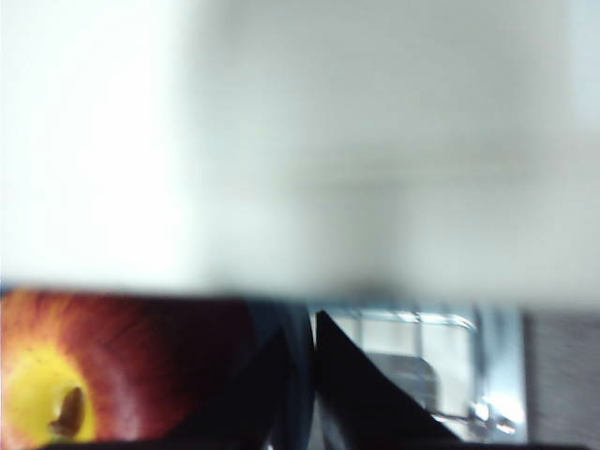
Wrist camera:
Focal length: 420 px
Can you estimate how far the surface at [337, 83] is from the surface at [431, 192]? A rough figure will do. 0.05 m
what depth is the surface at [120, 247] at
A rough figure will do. 0.17 m
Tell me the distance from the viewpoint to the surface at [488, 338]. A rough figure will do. 0.21 m
